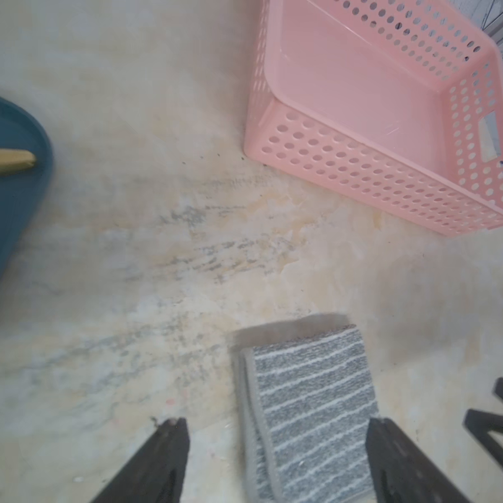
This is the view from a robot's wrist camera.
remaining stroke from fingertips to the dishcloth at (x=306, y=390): 9.7 centimetres
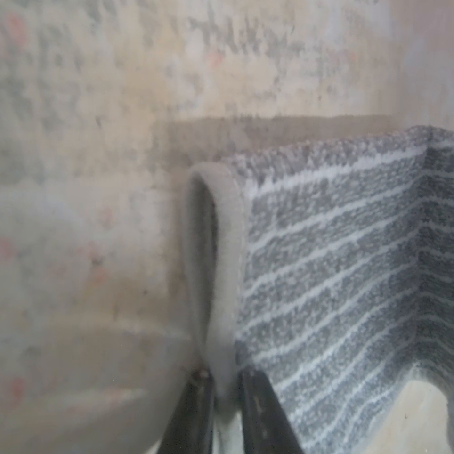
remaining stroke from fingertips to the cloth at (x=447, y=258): 5.0 centimetres
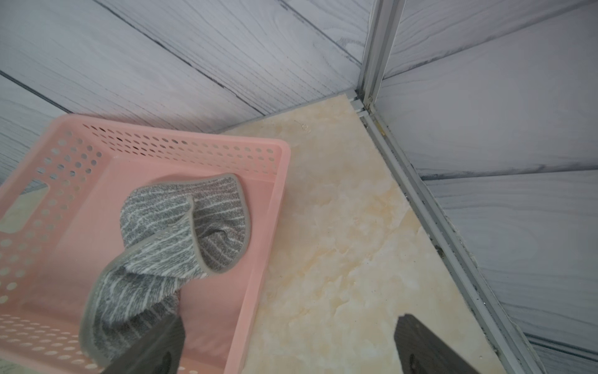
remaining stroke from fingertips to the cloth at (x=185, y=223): 16.3 centimetres
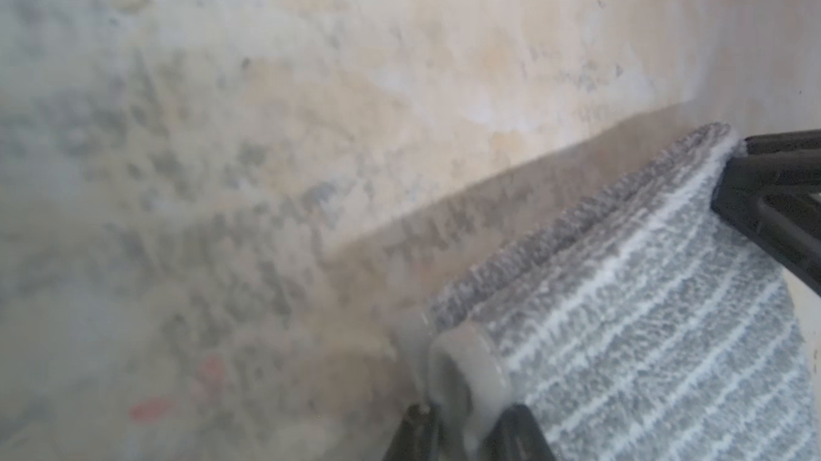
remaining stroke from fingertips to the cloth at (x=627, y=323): 1.9 centimetres
